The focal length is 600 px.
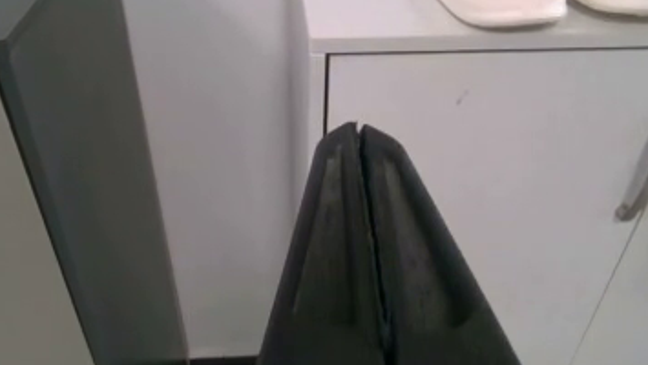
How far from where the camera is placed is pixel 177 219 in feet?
2.16

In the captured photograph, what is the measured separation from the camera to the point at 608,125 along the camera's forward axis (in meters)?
0.33

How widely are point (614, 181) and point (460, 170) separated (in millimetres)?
99

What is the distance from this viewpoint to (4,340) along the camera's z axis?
1.315ft

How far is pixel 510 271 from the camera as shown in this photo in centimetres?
40.6

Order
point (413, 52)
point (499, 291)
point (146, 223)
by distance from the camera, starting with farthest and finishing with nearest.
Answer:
point (146, 223) > point (499, 291) > point (413, 52)

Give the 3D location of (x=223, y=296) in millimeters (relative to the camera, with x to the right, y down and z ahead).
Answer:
(-128, 145, 757)

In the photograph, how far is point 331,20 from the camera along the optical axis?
304 millimetres

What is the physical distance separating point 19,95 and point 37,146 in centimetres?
3.2

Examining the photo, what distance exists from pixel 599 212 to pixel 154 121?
1.304ft

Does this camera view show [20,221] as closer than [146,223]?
Yes

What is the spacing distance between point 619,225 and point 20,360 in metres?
0.42

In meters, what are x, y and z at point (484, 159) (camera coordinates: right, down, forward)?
(0.090, -0.013, 0.338)

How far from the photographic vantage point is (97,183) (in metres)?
0.41

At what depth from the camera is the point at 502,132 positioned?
32.7 cm

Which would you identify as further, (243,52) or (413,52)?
(243,52)

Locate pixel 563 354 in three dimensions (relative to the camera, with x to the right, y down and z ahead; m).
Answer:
(0.194, 0.140, 0.488)

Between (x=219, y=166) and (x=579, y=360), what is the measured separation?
0.38 meters

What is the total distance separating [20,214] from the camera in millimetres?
331

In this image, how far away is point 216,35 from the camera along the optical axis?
52.3 centimetres

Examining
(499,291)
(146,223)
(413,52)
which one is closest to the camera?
(413,52)

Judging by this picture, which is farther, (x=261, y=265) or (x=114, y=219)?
(x=261, y=265)

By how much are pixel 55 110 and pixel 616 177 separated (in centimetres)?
33.0
